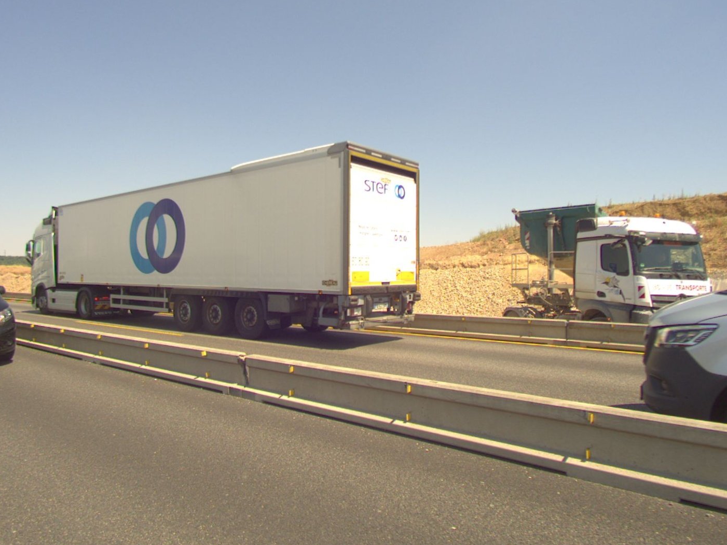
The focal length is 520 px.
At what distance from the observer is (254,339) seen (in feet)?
39.1

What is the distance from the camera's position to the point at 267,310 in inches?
442

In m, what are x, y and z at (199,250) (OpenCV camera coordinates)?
(-4.10, -0.54, 12.59)

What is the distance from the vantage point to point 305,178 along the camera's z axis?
34.1 feet

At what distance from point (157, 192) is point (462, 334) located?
8.80 meters

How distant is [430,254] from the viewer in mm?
10596

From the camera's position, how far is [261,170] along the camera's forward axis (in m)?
11.2

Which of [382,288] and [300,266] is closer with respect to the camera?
[382,288]

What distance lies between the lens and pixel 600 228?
13910 millimetres

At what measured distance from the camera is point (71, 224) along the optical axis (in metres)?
17.1

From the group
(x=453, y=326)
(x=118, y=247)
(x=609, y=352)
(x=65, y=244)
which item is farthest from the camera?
(x=65, y=244)

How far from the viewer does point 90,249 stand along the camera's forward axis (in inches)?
639

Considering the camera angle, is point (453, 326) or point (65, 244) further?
point (65, 244)

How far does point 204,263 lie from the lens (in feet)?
40.8

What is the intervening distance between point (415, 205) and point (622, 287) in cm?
632

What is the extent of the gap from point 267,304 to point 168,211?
4408mm

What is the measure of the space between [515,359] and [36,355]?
8830 millimetres

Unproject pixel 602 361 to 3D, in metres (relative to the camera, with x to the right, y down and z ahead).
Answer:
(3.94, 1.43, 8.96)

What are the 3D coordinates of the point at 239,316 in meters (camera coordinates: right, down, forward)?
(-2.88, 0.98, 11.83)

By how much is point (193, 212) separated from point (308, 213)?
3.99 meters

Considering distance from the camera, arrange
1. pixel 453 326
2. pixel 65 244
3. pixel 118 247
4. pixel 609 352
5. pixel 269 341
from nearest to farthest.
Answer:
pixel 609 352
pixel 269 341
pixel 453 326
pixel 118 247
pixel 65 244

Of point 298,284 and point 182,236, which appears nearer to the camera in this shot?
point 298,284

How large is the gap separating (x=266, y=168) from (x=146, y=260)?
5.33 meters
